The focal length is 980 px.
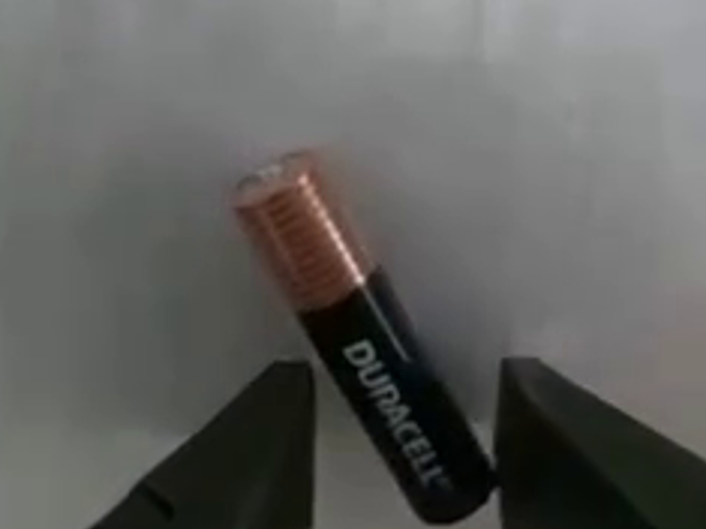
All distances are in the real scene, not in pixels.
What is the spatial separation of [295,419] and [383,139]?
0.101ft

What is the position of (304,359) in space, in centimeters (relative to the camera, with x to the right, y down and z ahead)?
(-0.5, 1.0, 10.9)

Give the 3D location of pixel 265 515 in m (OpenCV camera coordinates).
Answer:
(-0.006, 0.018, 0.072)

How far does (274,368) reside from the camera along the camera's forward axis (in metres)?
0.101

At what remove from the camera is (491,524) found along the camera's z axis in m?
0.120

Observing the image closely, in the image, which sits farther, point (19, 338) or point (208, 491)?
point (19, 338)

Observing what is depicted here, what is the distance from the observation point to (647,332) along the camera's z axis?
0.378 feet

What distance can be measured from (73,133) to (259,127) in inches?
0.73

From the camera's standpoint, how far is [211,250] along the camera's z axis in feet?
0.338

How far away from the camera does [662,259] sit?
0.112m

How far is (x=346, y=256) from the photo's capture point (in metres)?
0.098

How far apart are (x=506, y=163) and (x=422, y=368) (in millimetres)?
23

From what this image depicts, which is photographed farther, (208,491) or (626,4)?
(626,4)

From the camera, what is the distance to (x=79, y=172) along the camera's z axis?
98 mm

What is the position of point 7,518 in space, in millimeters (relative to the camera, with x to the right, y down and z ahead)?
(-39, 28, 109)

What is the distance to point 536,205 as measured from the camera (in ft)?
0.353

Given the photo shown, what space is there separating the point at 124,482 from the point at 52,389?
1.4cm

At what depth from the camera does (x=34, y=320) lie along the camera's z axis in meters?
0.102

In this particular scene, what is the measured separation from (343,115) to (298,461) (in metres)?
0.036

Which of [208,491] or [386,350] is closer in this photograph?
[208,491]

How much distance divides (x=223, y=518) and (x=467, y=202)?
0.049 m
